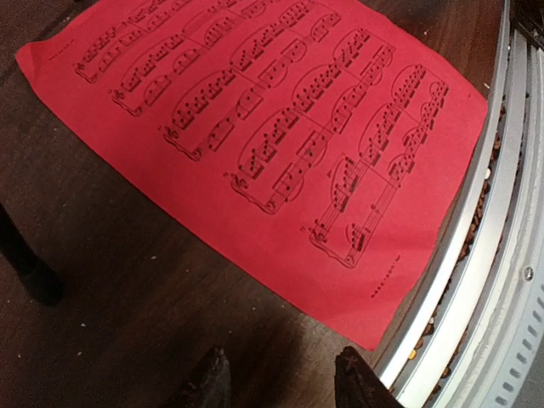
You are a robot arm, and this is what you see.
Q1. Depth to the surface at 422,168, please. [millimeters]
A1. 155

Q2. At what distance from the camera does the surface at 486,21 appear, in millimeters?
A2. 210

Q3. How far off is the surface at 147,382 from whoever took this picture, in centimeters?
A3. 11.5

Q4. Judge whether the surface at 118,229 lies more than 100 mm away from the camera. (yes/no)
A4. yes

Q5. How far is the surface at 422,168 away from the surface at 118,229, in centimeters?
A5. 17.2

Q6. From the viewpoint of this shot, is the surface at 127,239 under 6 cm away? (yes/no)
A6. no

